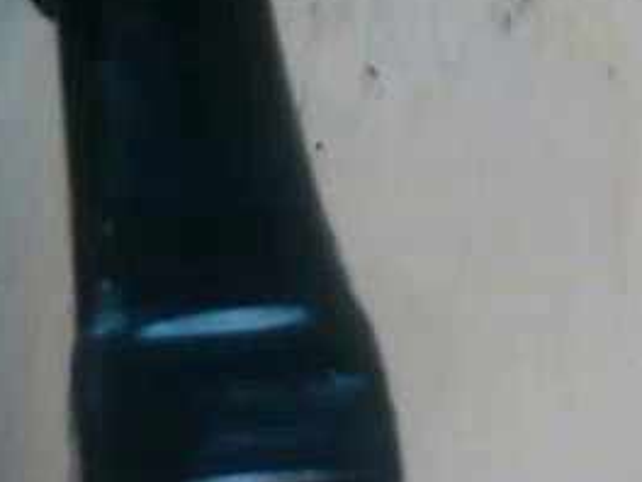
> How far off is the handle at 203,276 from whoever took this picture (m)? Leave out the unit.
0.117
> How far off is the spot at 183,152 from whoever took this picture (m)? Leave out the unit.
0.124
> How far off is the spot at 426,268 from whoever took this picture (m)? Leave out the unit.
0.275
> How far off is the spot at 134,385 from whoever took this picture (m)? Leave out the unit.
0.111
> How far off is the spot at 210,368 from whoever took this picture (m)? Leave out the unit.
0.112
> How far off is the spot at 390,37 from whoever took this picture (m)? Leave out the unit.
0.303
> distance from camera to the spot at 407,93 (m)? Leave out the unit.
0.296
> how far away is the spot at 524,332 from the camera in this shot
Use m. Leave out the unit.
0.272
